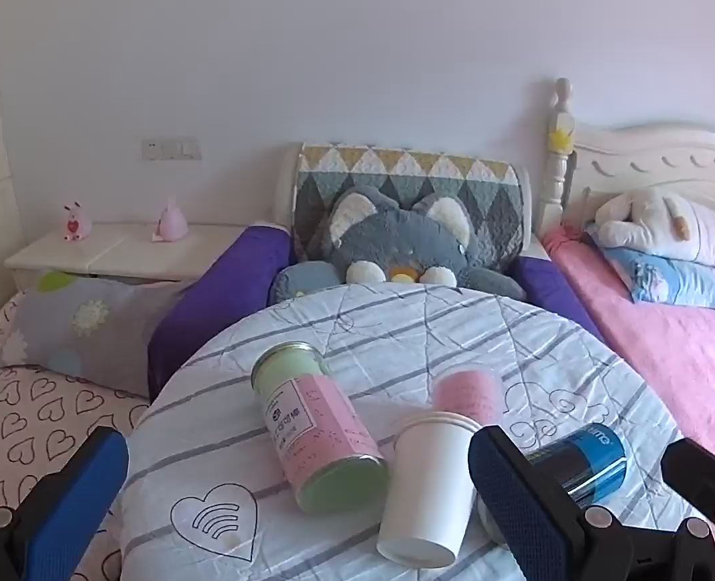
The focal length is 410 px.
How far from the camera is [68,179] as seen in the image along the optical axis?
4.573 feet

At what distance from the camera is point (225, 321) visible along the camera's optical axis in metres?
0.76

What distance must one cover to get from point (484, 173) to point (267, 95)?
0.72 m

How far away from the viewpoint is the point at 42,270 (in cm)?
114.7

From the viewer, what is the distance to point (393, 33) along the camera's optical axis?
3.564 feet

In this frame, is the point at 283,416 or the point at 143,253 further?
the point at 143,253

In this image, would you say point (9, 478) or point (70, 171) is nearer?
point (9, 478)

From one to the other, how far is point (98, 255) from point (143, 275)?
274 millimetres

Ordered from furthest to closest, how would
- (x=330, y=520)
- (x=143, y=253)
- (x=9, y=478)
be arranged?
(x=143, y=253), (x=9, y=478), (x=330, y=520)

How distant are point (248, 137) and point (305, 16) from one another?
0.45m

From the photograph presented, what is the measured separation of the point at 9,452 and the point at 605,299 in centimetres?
151.7

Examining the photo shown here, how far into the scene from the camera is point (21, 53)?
111.8cm

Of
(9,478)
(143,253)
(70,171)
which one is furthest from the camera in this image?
(70,171)

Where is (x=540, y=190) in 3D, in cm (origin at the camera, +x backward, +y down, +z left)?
(-124.8, -32.9, -61.2)

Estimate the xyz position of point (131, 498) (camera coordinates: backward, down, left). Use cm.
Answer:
(-25.4, 16.2, 17.0)

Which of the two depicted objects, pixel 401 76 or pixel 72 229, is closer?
pixel 401 76

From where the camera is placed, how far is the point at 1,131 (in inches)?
50.02

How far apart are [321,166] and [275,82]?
34.7 cm

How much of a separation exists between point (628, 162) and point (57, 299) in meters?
1.87

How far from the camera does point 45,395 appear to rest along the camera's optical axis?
0.84m

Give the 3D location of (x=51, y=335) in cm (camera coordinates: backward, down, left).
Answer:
(-92.0, 11.9, 84.6)

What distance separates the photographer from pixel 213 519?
0.808ft

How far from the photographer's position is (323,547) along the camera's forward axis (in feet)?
0.79
